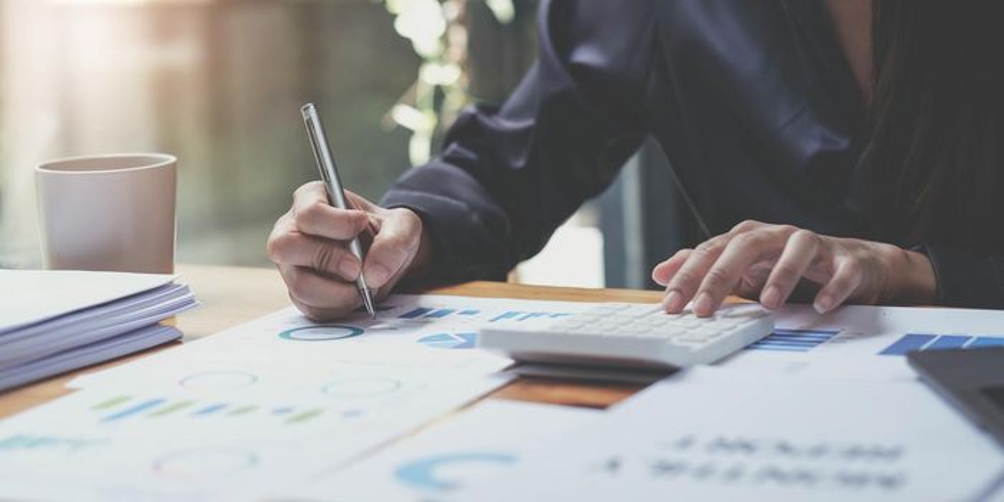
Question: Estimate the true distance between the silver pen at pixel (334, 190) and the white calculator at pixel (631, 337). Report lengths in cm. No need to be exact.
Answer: 29cm

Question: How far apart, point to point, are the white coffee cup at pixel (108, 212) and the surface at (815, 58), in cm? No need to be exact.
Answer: 53cm

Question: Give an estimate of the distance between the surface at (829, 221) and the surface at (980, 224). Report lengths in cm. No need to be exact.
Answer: 14cm

